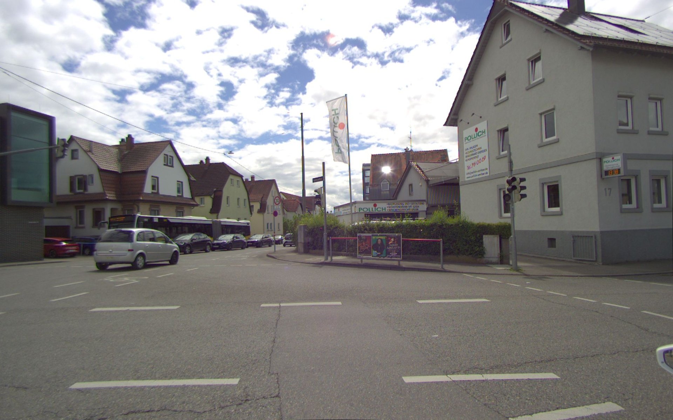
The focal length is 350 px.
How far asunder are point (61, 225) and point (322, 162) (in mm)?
28799

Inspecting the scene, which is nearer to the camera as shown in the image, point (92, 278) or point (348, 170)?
point (92, 278)

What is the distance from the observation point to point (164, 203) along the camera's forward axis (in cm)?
3565

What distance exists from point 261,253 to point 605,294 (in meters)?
17.1

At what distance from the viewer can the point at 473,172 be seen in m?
20.7

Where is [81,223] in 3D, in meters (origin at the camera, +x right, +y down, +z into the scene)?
(-23.39, 0.99, 31.39)

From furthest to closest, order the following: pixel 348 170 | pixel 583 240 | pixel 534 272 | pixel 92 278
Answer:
pixel 348 170, pixel 583 240, pixel 534 272, pixel 92 278

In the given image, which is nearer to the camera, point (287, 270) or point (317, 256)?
point (287, 270)

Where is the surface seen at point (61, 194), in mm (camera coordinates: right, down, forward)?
(-25379, -1612, 31601)

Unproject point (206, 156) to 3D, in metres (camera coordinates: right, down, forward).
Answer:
(-19.21, -7.81, 50.09)

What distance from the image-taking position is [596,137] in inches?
539

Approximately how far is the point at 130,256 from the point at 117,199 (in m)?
22.3

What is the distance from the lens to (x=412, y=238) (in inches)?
566

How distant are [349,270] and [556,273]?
21.6 feet

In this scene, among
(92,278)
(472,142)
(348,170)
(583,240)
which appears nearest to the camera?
(92,278)

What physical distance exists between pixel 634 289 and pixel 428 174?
18.9m

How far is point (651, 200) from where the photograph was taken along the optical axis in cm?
1463

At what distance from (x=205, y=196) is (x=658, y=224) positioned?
1736 inches

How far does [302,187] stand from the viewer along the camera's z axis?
29185 mm

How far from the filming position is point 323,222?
1791cm

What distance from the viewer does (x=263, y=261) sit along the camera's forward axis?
14869 millimetres

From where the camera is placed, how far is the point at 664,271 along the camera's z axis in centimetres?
1109

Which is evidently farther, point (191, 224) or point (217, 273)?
point (191, 224)
